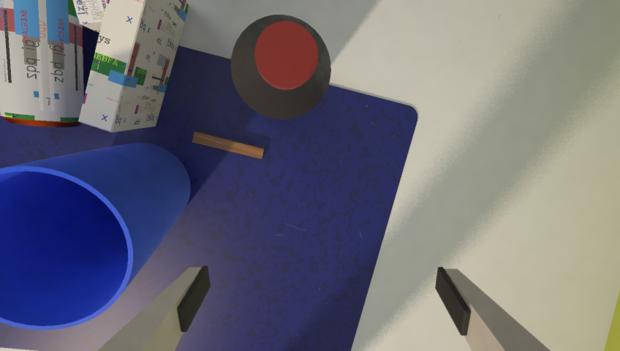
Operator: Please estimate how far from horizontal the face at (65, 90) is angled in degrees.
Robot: 62
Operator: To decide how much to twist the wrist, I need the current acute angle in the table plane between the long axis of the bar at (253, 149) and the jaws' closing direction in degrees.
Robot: 16
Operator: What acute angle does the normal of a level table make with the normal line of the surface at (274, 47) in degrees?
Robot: 0
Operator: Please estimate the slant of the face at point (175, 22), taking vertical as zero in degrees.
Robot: 0
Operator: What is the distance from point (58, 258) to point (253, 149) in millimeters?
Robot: 173
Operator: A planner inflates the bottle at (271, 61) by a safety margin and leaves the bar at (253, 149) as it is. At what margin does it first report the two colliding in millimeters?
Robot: 33
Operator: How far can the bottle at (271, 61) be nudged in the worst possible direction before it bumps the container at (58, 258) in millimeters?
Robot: 88
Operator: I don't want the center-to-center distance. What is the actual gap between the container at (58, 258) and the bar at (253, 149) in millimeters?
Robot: 24
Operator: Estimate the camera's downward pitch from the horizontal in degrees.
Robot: 76
